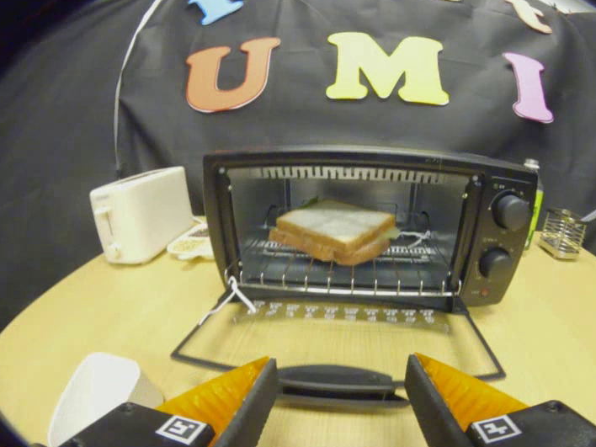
Prompt: Which object lies further away from the lens, the sandwich near (334, 232) or pixel (214, 439)? Tell me briefly.
Response: It would be the sandwich near (334, 232).

Prompt: Which object lies further away from the lens, pixel (284, 348) or the toaster oven near (370, 226)? Tell me briefly.
Response: It would be the toaster oven near (370, 226).

Prompt: Which object lies further away from the lens, pixel (133, 326) or pixel (485, 89)? Tell me briefly.
Response: It would be pixel (485, 89).

Prompt: Which object lies further away from the lens, pixel (390, 218) or pixel (497, 243)? Tell me briefly.
Response: It would be pixel (390, 218).

Prompt: Report the depth value at pixel (533, 257). Tell me briefly.
Response: That's 0.362 m.

Prompt: Estimate the real-world distance between the sandwich near (334, 232) and the toaster oven near (370, 226). Tell me briefly.
Response: I'd say 0.039 m.

Prompt: need distance pixel (214, 439) to pixel (284, 348)
Tell me briefly.
Response: That's roughly 0.179 m.

